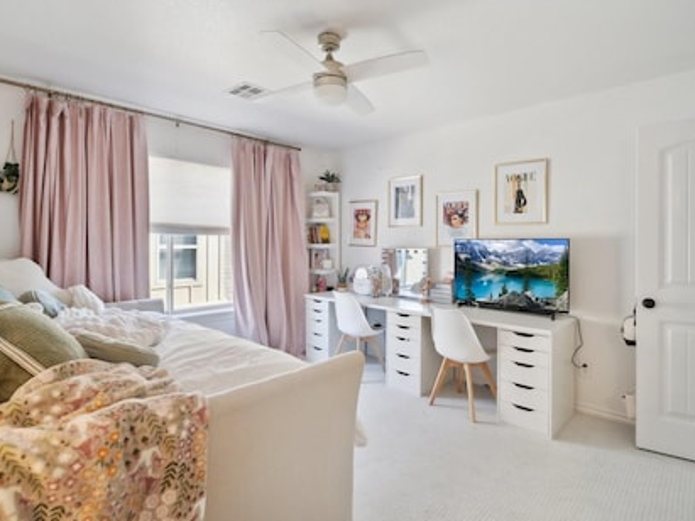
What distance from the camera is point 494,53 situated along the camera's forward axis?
2289 millimetres

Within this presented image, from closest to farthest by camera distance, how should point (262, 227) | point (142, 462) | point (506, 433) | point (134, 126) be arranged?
point (142, 462) < point (506, 433) < point (134, 126) < point (262, 227)

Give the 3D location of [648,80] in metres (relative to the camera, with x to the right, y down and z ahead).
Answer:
(2.04, -1.23, 2.65)

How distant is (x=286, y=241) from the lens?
434 cm

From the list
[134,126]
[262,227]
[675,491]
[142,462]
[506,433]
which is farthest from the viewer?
[262,227]

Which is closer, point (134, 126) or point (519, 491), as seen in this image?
point (519, 491)

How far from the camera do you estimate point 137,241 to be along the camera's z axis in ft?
10.8

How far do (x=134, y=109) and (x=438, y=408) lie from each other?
3.40 meters

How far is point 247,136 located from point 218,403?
3293mm

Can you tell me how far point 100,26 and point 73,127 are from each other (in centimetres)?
119

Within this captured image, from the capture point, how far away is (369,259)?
451 cm

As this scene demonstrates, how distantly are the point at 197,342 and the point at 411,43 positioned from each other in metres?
2.05

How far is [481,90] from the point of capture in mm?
2862

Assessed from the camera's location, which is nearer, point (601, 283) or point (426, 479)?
point (426, 479)

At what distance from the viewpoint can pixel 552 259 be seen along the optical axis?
10.0 ft

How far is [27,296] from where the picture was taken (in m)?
2.42

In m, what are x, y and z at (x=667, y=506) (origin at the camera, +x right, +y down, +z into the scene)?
(1.54, 1.17, 1.96)

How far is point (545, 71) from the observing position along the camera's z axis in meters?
2.54

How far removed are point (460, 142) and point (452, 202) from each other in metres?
0.55

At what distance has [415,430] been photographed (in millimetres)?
2767

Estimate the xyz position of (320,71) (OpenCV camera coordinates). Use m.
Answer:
(-0.15, -1.06, 2.21)

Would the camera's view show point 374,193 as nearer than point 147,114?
No

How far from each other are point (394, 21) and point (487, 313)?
2227 millimetres
